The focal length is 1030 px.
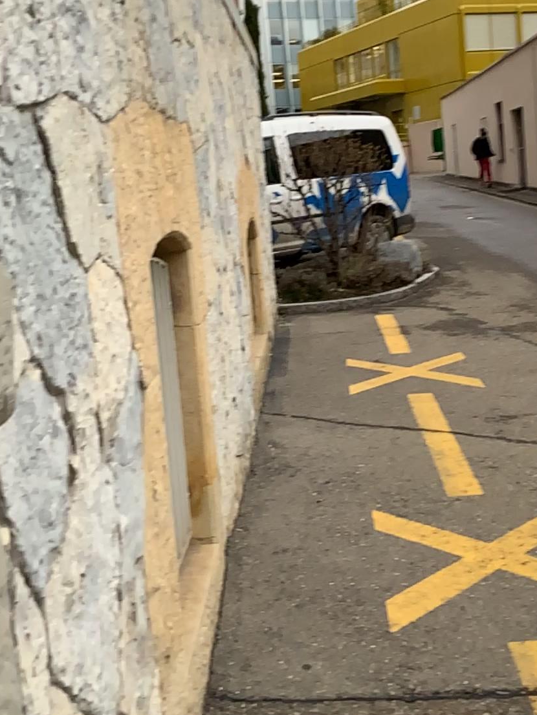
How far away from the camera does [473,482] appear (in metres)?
4.33

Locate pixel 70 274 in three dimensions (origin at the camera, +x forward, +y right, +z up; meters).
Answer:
(1.68, -0.32, 0.14)

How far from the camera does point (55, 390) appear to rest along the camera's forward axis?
155 cm

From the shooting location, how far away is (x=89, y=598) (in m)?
1.93

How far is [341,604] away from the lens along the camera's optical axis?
3320mm

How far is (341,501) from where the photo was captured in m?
4.25

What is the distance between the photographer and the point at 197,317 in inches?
130

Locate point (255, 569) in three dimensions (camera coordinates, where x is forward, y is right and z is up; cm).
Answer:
(362, -4, -72)

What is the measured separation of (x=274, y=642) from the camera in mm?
3106

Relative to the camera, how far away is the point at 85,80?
1.83 m

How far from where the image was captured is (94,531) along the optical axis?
74.8 inches
